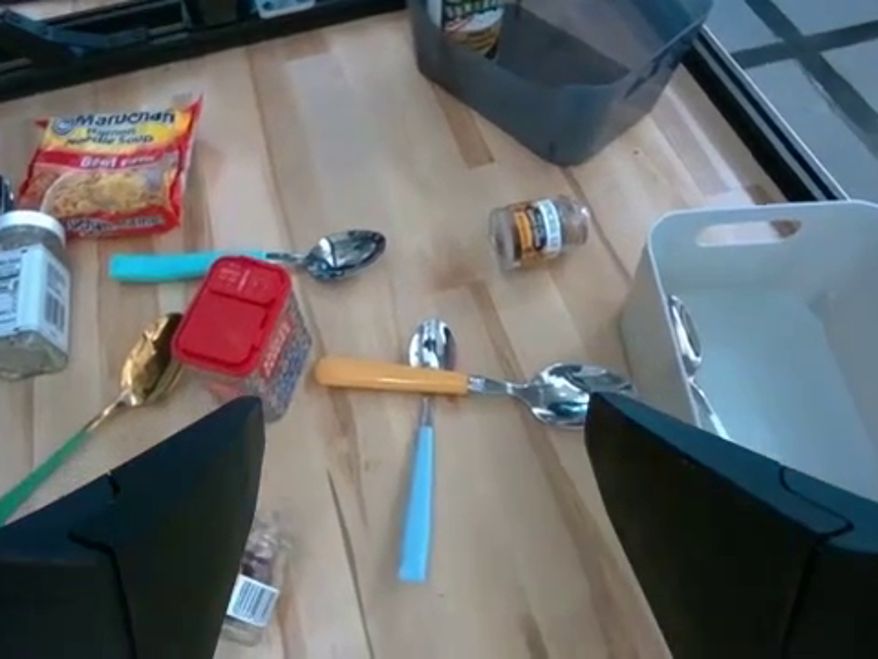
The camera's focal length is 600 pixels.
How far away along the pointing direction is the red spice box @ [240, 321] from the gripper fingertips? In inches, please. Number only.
7.7

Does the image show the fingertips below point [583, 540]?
no

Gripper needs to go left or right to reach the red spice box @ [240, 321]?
left

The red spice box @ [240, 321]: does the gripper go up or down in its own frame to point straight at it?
down

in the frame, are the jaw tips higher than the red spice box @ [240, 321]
no

